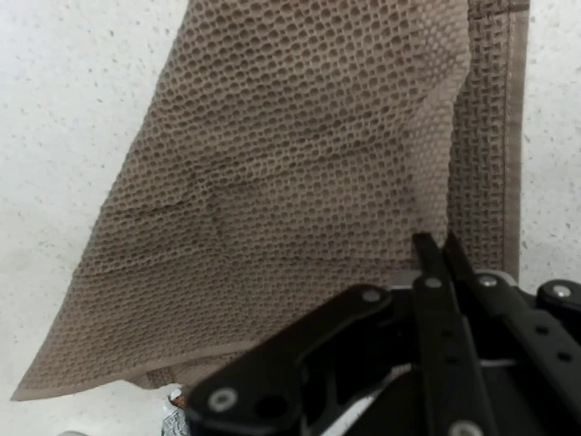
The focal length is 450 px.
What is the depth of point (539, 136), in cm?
19.1
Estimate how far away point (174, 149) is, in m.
0.203
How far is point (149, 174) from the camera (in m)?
0.207
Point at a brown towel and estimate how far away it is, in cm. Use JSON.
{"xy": [281, 185], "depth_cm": 20.7}
